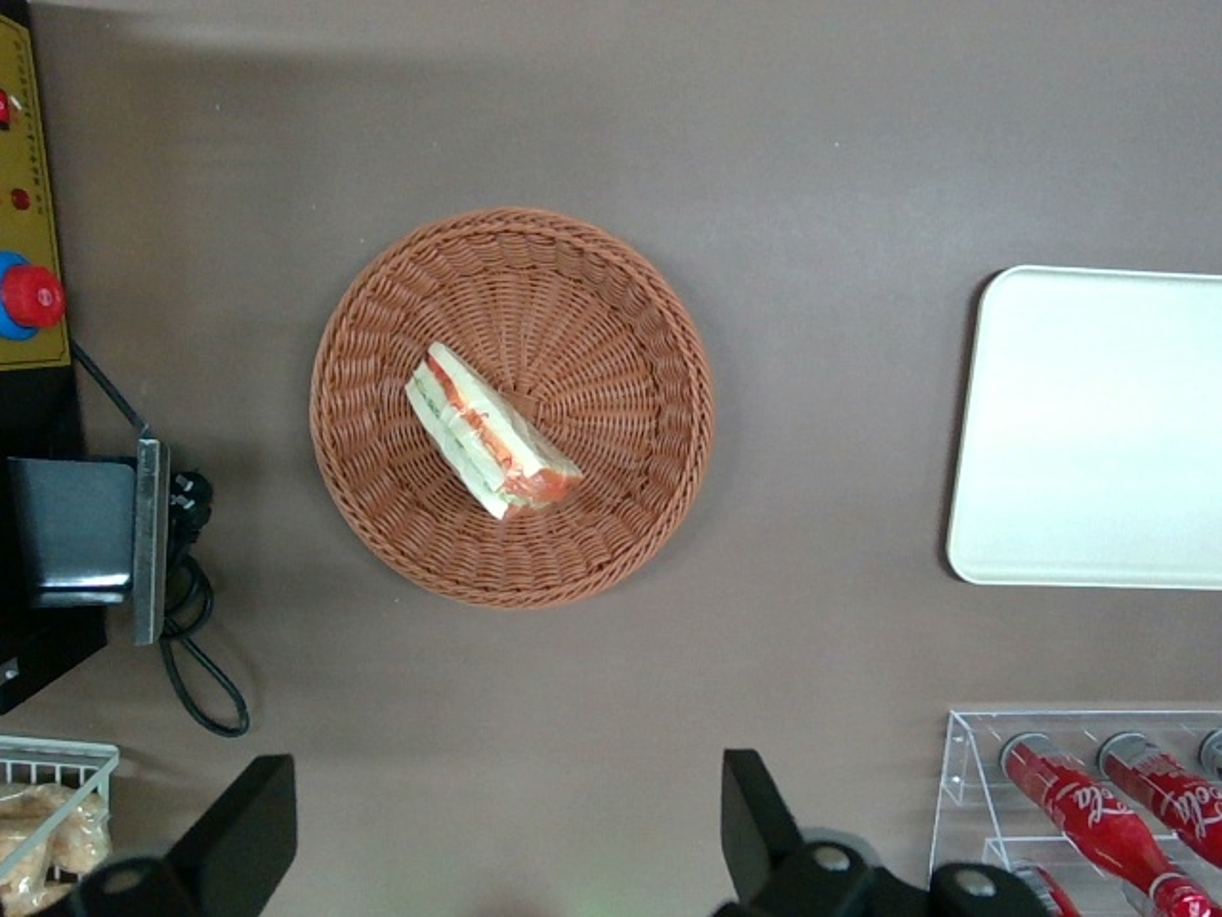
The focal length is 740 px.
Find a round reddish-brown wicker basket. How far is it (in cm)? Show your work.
Pixel: (382, 495)
Opposite edges: (318, 458), (707, 361)
Apparent size = √((707 - 318)² + (458 - 361)²) = 401 px
Real size ≈ 29.1 cm
Distance = focal length × real size / apparent size = 740 × 29.1 / 401 = 53.7 cm
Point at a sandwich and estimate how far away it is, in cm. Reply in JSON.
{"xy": [487, 436], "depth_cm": 49.1}
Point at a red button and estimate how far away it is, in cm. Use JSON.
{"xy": [25, 287], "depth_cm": 48.5}
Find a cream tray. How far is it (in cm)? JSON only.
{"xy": [1098, 428], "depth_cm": 61.1}
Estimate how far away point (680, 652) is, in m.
0.636
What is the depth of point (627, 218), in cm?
56.3
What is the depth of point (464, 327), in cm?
56.9
